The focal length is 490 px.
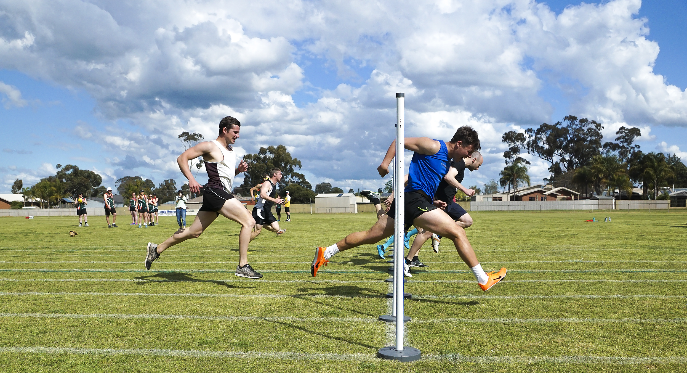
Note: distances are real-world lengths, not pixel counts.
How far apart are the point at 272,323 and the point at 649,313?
361cm

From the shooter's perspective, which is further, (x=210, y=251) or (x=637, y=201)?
(x=637, y=201)

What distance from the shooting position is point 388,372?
317 centimetres

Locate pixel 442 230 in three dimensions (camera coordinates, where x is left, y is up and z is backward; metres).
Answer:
(-1.05, -0.47, -5.19)

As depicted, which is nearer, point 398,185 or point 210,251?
point 398,185

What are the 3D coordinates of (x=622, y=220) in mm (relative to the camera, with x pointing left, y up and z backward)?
(-16713, -2014, -29250)

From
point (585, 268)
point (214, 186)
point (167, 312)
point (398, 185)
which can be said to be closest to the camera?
point (398, 185)

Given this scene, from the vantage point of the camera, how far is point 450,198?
7.89 m

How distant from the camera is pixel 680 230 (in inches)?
703

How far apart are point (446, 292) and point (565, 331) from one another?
1.94 m

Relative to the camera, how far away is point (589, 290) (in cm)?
599

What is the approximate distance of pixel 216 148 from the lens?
656 centimetres

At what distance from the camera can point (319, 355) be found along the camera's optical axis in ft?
11.5

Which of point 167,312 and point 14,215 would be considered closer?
point 167,312

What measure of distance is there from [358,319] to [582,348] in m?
1.89

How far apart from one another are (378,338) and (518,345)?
42.4 inches

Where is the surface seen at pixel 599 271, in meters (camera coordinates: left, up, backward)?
(-3.95, -1.32, -7.55)

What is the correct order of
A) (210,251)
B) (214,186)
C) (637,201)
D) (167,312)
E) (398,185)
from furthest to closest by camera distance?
(637,201), (210,251), (214,186), (167,312), (398,185)

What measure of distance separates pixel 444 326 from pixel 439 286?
2.11 metres

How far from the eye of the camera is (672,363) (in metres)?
3.30

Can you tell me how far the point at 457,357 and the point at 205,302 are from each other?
307cm

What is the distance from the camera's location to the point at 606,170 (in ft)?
259

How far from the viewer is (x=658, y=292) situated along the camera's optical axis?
227 inches
